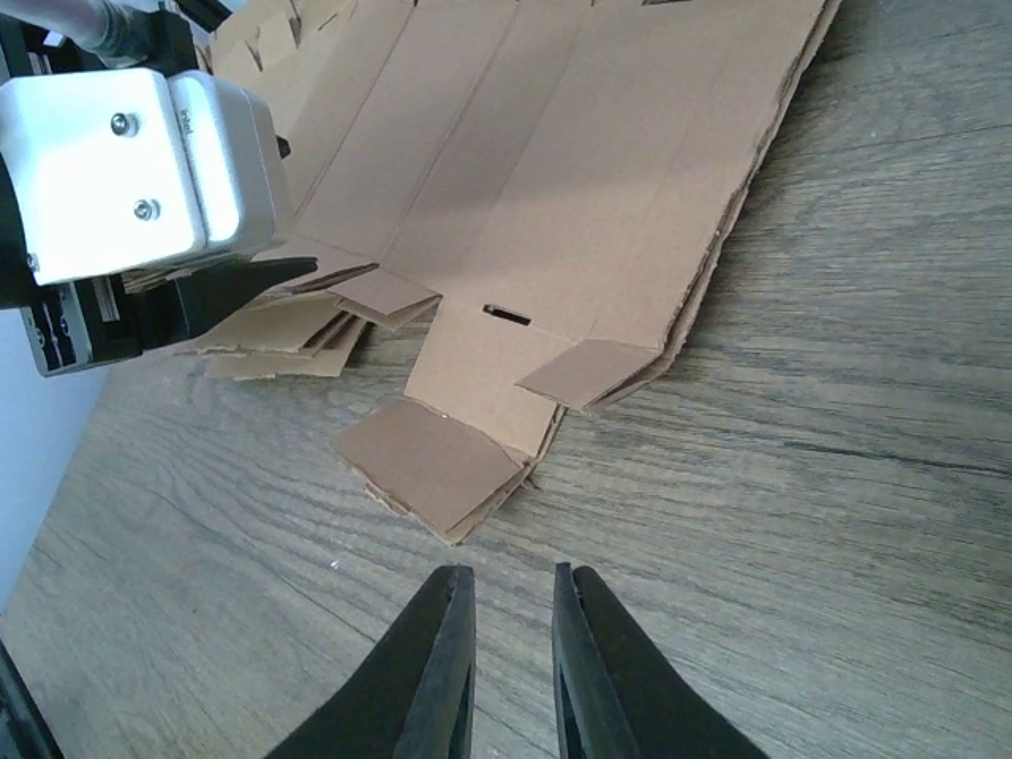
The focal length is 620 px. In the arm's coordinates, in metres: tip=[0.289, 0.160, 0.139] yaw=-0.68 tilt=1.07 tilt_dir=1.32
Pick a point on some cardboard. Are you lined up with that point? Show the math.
Cardboard: pixel (535, 166)
Going straight down, the gripper lands at: (767, 651)
Gap right in the image ≈ -0.066 m
Gap up in the image ≈ 0.227 m
Image right, in the arm's axes = (cos(yaw), sin(yaw)) = (cos(-0.68), sin(-0.68)) = (0.778, -0.629)
Image up, in the arm's axes = (-sin(yaw), cos(yaw)) = (0.629, 0.778)
Move = gap right × image right + gap up × image up = -0.066 × (0.778, -0.629) + 0.227 × (0.629, 0.778) = (0.091, 0.218) m
Goal = tip + move = (0.289, 0.160) + (0.091, 0.218) = (0.380, 0.378) m
Distance to move = √(0.091² + 0.218²) = 0.236 m
Lined up (within 0.02 m)? 0.236 ≥ 0.02, so no
